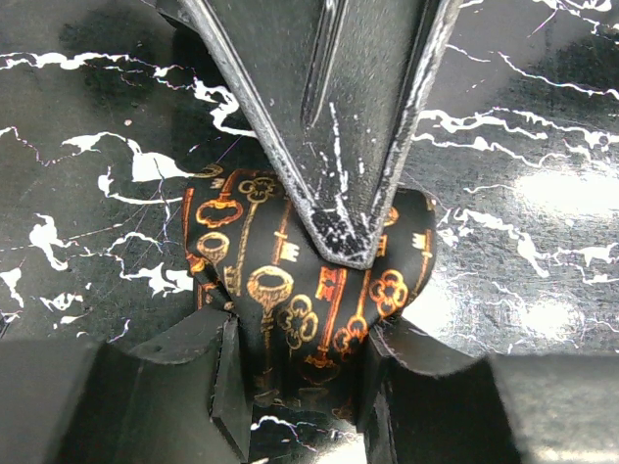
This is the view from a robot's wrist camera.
The camera sees the point at (102, 233) at a depth of 15.0 cm.
Measured from the camera, the point at (442, 110) is 19.2 cm away.
Of the point at (586, 275) and the point at (14, 148), the one nearer the lens is the point at (14, 148).
For the point at (340, 202) versus the point at (586, 300), closer to the camera is the point at (340, 202).
